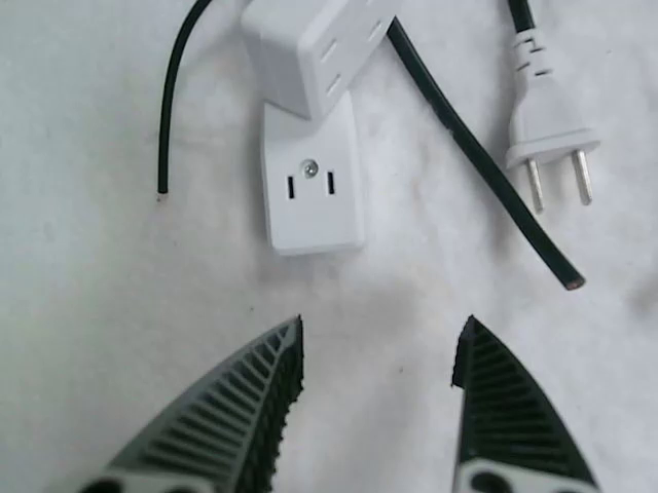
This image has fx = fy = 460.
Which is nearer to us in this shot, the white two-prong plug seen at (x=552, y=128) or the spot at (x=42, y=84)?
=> I'd say the white two-prong plug seen at (x=552, y=128).
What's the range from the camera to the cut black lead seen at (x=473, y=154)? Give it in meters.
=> Approximately 0.139 m.
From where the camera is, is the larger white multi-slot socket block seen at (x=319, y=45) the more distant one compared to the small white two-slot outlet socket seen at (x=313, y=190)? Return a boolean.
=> False
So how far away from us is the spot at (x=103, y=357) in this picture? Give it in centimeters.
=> Estimated at 17.6 cm.
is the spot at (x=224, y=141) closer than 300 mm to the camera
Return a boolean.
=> True
